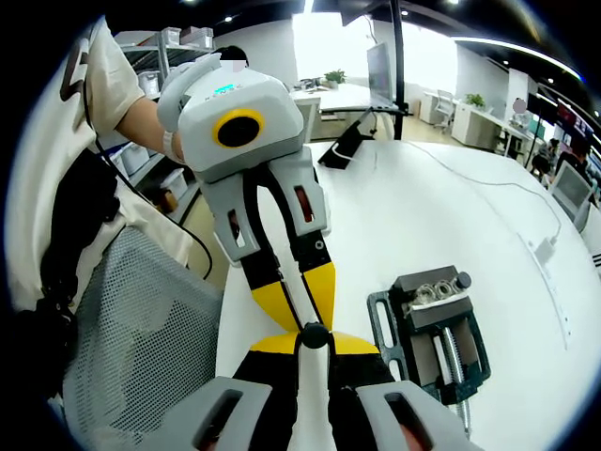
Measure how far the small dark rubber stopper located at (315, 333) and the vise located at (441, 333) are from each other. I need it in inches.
5.6 in
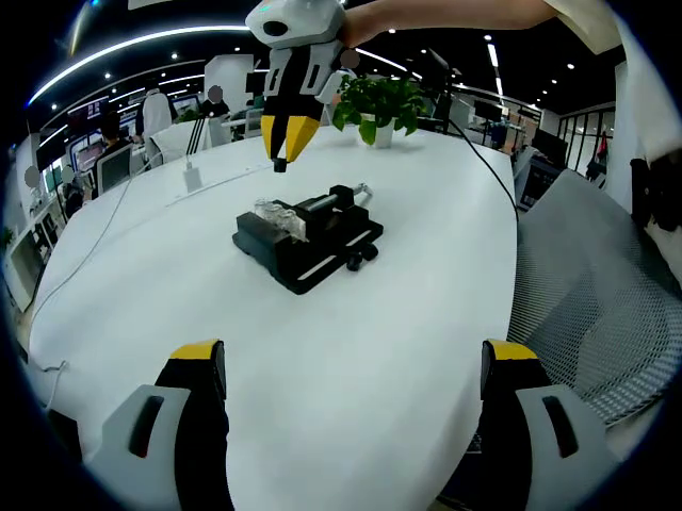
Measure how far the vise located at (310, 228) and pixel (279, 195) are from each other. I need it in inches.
7.8 in
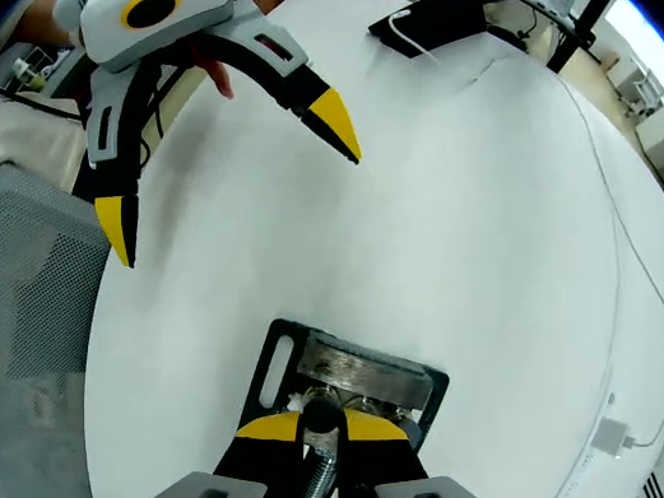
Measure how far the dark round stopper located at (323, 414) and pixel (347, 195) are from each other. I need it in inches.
6.0 in
